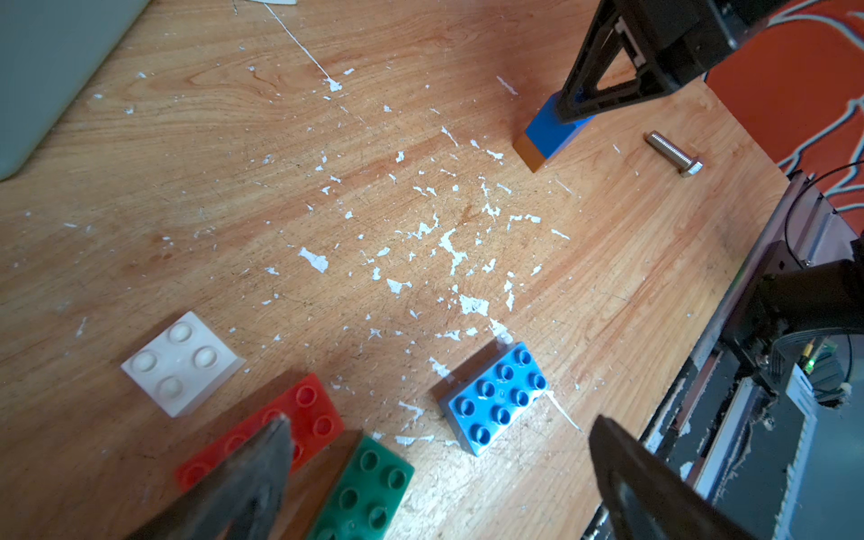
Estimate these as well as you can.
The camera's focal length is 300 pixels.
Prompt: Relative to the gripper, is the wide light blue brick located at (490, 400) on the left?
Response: no

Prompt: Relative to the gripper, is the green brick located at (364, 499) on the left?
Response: yes

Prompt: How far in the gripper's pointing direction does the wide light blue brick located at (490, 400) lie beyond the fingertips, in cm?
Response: 6.3 centimeters forward.

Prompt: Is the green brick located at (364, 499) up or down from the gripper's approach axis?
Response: You'd move down.

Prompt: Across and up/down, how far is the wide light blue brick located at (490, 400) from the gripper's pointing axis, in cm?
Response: Shift 3.2 centimeters right and 6.1 centimeters down.

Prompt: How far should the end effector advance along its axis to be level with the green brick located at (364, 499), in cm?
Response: Looks like 1.9 centimeters.

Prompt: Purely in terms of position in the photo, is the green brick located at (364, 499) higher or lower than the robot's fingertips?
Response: The green brick located at (364, 499) is lower in the photo.

